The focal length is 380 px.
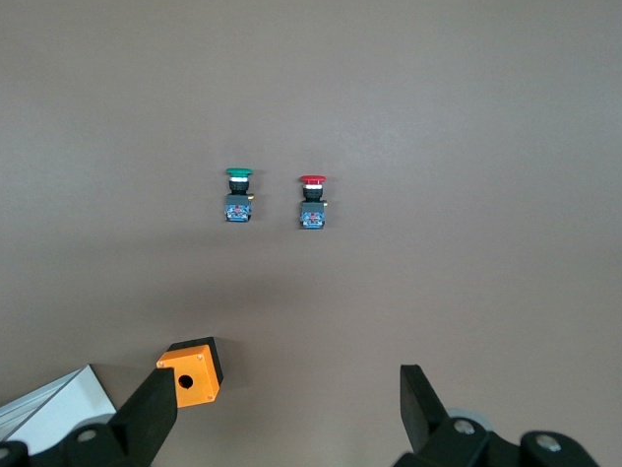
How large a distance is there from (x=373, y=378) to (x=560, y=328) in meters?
0.32

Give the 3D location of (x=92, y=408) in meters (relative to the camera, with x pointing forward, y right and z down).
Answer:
(0.587, -0.340, 0.272)

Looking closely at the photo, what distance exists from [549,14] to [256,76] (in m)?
0.43

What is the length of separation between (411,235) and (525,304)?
22.1cm

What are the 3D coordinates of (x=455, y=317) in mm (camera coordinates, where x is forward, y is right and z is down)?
(614, 234, 137)

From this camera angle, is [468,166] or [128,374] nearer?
[468,166]

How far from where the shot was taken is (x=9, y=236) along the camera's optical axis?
23.37 inches

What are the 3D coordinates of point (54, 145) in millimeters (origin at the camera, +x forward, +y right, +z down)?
(573, -387, -133)

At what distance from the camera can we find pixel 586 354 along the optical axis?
2.043ft

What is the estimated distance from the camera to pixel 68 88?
56.0 centimetres

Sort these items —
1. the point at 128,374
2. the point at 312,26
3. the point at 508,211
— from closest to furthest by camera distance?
the point at 312,26 < the point at 508,211 < the point at 128,374

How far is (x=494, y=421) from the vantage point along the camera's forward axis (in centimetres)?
64.2

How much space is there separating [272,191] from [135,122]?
0.23 meters

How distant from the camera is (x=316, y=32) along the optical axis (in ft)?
1.79

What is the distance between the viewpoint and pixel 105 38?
1.800ft

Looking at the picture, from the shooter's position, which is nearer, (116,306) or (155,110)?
(155,110)

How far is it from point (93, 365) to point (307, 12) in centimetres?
64.6

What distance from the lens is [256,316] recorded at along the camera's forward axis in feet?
2.01

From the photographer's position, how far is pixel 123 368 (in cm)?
62.6

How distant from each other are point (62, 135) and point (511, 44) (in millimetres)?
679

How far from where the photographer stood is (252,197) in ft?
1.87

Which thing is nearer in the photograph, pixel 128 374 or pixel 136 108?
pixel 136 108

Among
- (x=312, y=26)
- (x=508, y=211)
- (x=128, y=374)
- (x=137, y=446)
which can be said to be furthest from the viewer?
(x=128, y=374)
